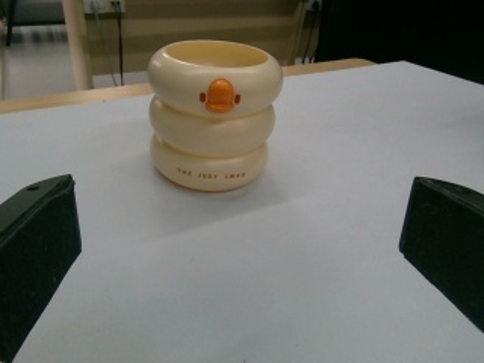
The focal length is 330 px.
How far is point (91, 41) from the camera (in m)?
1.448
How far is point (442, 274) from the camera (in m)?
0.081
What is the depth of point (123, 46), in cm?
150.2
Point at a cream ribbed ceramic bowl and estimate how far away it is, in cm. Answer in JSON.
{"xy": [215, 79], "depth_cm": 21.3}
